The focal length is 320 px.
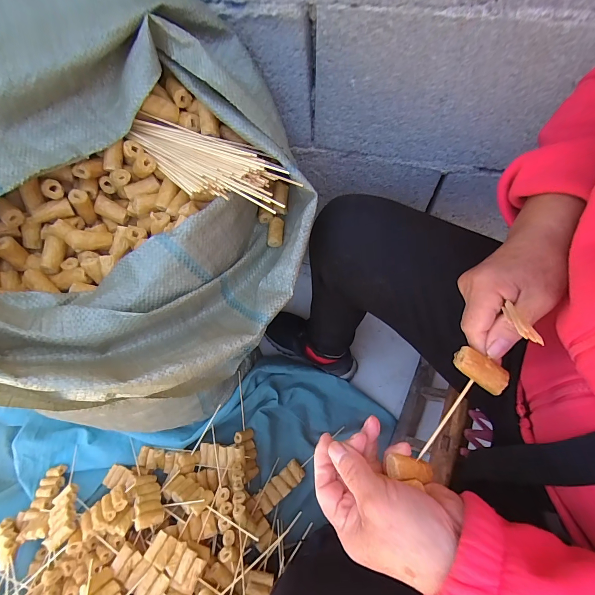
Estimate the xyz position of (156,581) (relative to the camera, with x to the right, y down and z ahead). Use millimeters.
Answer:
(-208, 418, 468)

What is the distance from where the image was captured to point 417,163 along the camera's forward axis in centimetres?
53.6

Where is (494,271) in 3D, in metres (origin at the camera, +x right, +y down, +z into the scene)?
(0.158, -0.021, 0.255)

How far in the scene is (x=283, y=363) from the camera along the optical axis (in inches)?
28.03

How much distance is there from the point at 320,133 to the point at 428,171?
19.6cm

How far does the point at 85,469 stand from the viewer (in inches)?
26.37

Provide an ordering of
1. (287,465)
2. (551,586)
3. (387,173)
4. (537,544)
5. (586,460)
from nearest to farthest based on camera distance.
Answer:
1. (551,586)
2. (537,544)
3. (586,460)
4. (387,173)
5. (287,465)

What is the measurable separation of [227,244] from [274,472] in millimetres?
517

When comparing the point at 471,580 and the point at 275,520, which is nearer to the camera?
the point at 471,580

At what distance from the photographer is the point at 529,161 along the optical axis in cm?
30.0

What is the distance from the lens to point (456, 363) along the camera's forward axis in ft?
0.883

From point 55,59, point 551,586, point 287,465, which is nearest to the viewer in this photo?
point 551,586

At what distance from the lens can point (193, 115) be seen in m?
0.379

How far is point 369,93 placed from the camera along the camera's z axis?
45.4cm

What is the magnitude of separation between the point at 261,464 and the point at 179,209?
554 millimetres

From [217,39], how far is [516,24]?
34.7cm

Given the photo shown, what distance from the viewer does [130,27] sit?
12.85 inches

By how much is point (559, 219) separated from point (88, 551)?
785mm

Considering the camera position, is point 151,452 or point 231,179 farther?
point 151,452

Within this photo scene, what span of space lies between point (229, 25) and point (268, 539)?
2.669ft

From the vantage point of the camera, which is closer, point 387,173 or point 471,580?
point 471,580

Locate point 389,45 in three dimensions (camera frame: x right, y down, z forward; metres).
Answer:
(0.115, -0.315, 0.398)

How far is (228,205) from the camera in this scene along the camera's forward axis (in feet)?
1.114
